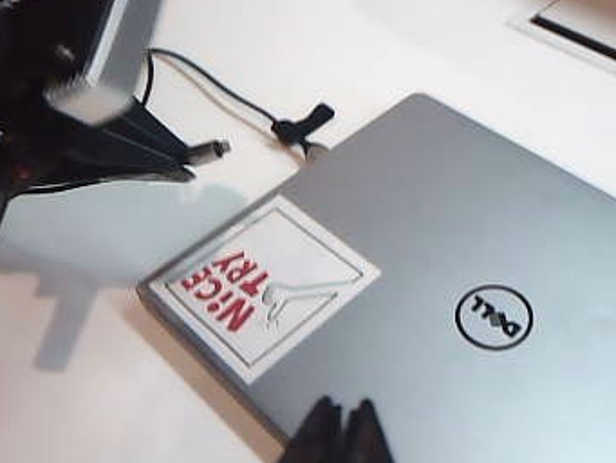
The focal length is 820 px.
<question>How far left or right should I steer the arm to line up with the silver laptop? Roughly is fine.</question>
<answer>right by 8 cm</answer>
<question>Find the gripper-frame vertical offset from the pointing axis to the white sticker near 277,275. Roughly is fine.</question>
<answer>down by 23 cm</answer>
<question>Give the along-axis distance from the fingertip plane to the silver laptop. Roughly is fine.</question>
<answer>21 cm</answer>
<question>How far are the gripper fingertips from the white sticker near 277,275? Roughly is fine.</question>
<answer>37 cm</answer>
